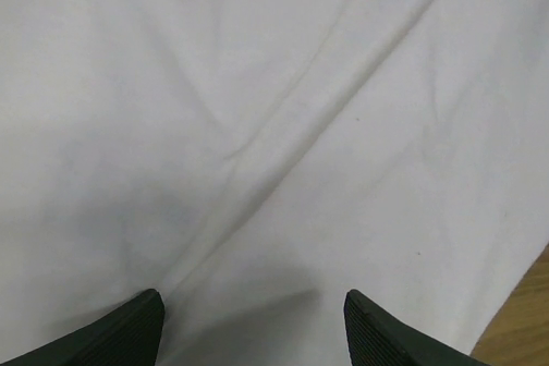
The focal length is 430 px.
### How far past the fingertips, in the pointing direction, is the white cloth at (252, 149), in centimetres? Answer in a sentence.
It's 5cm.

